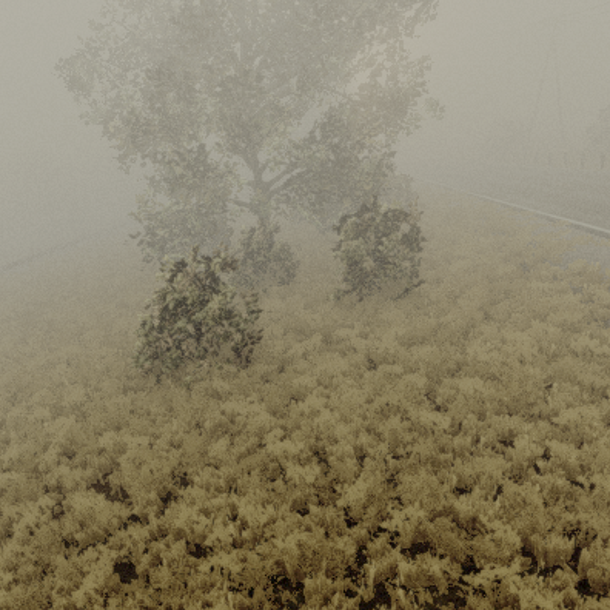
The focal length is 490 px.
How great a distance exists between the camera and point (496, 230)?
76.1ft

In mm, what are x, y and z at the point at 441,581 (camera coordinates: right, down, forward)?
(1554, 3223, 5687)

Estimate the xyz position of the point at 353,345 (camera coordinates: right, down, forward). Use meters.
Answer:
(1.12, 1.07, 12.43)

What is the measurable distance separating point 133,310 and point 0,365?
6239mm

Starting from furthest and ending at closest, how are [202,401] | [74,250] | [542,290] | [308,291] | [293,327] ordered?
[74,250] > [308,291] > [542,290] > [293,327] > [202,401]

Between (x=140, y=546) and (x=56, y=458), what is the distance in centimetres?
342

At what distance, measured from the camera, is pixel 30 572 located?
6221 millimetres

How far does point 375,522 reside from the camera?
6.68m

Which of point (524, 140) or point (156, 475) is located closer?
point (156, 475)

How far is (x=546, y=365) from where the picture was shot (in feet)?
33.9

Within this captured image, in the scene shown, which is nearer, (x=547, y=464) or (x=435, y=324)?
(x=547, y=464)

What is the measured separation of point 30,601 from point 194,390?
6032mm

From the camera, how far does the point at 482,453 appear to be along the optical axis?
319 inches

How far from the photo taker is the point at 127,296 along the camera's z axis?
2128 centimetres

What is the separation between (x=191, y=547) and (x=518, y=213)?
2398 cm

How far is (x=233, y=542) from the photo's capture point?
6768 mm

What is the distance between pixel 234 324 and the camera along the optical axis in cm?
1178

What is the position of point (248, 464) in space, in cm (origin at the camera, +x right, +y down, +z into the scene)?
(-100, 280, 829)

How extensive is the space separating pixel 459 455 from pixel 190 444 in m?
4.65

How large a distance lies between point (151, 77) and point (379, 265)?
10.5m

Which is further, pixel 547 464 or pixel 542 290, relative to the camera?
pixel 542 290

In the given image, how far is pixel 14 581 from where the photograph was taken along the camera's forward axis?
6141 mm

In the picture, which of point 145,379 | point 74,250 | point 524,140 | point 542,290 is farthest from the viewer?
point 524,140
